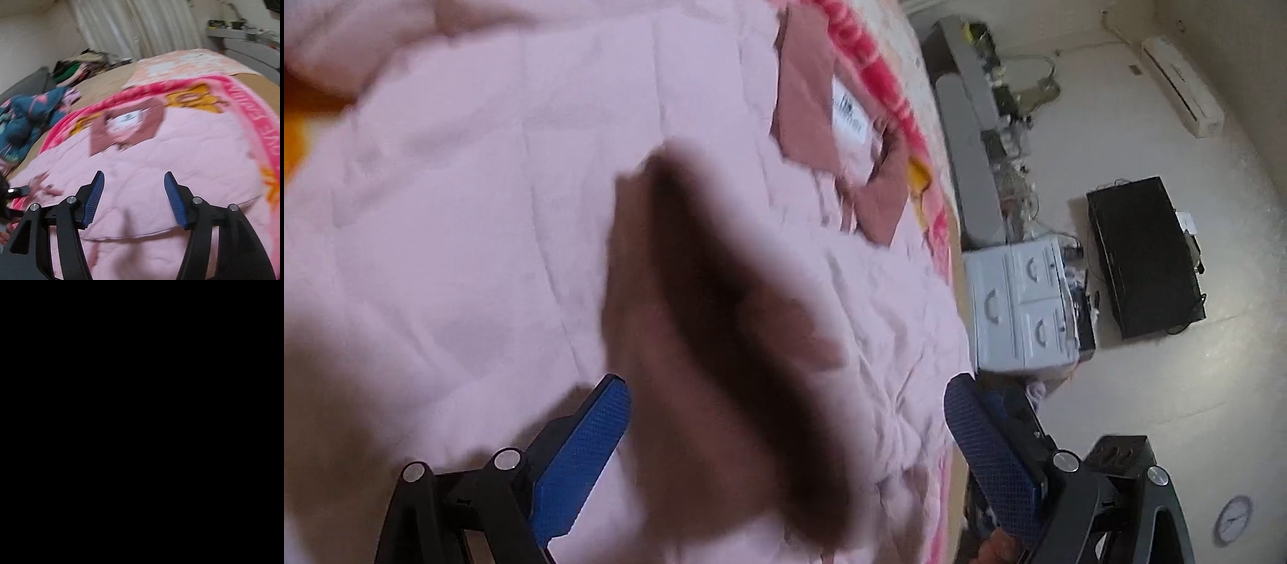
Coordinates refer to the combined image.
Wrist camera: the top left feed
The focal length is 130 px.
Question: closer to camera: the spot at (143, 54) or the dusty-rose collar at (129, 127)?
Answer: the dusty-rose collar at (129, 127)

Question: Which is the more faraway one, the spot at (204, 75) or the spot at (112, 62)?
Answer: the spot at (112, 62)

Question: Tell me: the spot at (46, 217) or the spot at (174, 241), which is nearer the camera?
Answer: the spot at (46, 217)

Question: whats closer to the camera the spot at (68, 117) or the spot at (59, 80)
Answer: the spot at (68, 117)

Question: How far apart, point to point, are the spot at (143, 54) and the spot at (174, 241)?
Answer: 2637 millimeters

